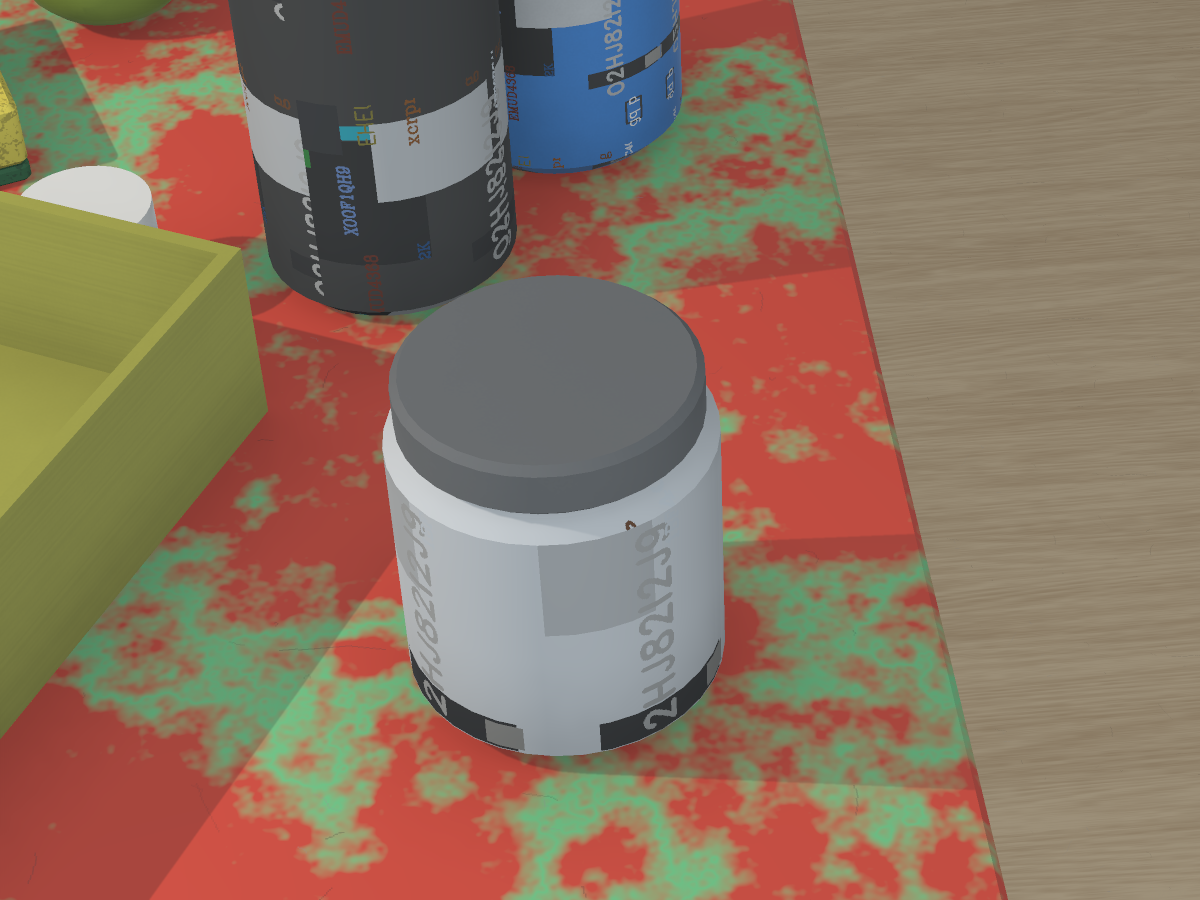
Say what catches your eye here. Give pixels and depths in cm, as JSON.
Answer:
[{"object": "jar", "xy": [557, 514], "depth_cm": 60.2}]

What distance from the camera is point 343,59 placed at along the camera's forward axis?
2.394ft

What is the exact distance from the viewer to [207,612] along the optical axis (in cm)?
70.1

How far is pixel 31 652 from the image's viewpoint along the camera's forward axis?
0.67 meters

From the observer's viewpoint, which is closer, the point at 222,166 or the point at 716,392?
the point at 716,392

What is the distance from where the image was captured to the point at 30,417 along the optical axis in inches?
30.01

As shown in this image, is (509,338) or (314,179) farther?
(314,179)

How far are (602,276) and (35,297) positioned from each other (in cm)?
17.2

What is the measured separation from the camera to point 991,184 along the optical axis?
6.664 feet

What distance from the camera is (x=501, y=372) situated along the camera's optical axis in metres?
0.62

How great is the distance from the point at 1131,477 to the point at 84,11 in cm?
102.9

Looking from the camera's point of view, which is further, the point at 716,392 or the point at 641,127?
the point at 641,127

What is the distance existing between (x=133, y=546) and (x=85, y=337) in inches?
3.50

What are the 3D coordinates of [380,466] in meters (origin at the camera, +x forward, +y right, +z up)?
(0.743, -0.063, -0.005)

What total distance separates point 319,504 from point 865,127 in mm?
1424

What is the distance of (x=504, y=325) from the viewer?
0.63 metres

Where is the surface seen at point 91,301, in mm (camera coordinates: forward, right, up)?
(759, -148, 43)

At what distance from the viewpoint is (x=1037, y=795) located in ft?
5.10
